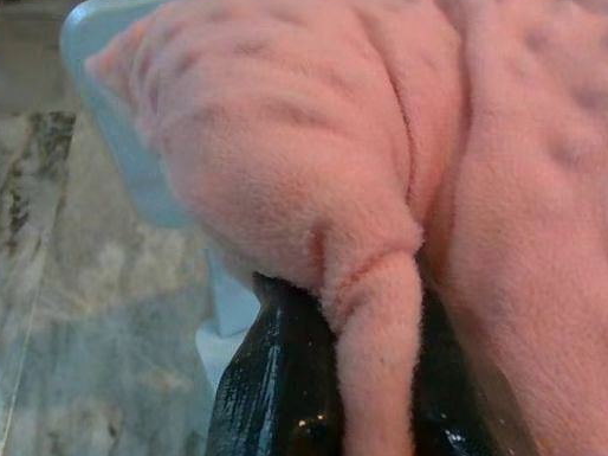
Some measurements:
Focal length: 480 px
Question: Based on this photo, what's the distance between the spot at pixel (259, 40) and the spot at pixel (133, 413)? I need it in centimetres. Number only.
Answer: 77.6

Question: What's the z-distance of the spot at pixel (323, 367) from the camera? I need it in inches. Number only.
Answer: 2.4

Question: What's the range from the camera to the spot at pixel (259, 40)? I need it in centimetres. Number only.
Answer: 9.4

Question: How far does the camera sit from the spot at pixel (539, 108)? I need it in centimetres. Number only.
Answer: 10.1

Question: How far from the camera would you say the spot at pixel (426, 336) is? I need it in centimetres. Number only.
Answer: 6.2

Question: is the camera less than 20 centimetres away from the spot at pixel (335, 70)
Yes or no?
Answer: yes

